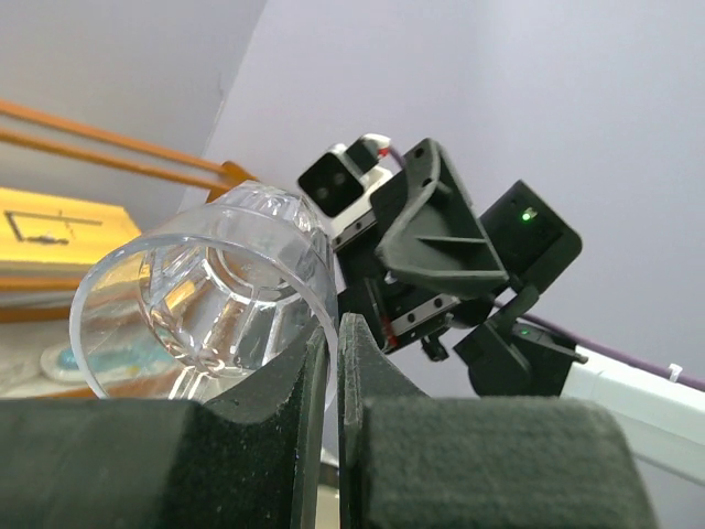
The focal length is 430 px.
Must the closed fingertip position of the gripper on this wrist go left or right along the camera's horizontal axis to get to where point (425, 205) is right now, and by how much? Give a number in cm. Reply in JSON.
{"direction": "right", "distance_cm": 4.3}

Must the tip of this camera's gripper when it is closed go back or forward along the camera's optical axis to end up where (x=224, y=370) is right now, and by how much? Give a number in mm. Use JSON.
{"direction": "forward", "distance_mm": 21}

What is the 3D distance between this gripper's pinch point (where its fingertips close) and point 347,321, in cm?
1.6

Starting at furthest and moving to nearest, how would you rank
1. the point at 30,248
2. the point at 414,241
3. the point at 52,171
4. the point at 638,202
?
the point at 52,171
the point at 638,202
the point at 30,248
the point at 414,241

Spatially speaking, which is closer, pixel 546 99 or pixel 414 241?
pixel 414 241

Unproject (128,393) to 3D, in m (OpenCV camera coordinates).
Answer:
(-0.079, 0.043, 0.149)

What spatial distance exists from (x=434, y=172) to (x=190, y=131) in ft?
2.052

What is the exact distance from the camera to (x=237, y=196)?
6.90 inches

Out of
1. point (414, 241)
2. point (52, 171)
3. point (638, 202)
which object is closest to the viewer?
point (414, 241)

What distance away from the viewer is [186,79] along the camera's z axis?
0.676 metres

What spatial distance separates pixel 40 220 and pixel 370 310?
463 millimetres

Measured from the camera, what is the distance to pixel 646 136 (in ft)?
1.644

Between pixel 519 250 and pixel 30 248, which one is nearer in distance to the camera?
pixel 519 250

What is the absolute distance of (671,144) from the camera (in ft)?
1.612

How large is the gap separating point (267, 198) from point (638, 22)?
53.9 centimetres

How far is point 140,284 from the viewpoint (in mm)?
156

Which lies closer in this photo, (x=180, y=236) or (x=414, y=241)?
(x=180, y=236)

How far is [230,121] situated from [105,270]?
69.8 cm

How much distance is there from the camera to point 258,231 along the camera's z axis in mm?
143

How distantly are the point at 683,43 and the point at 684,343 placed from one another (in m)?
0.341

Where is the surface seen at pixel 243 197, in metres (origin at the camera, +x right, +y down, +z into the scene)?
(-0.046, -0.029, 0.175)

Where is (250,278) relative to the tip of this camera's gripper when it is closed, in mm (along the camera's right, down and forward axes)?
(-38, -15, 35)

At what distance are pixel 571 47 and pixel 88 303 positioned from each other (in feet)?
1.945

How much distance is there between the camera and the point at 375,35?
634 millimetres

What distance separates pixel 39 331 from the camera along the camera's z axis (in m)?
0.589

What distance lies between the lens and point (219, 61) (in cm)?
70.8

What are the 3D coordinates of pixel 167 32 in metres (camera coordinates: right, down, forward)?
(-0.269, -0.339, 0.609)
